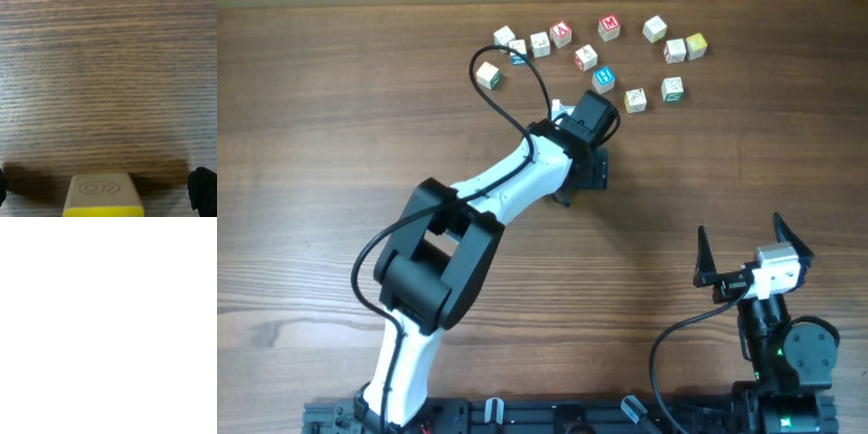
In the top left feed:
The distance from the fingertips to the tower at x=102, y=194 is 0.6 in.
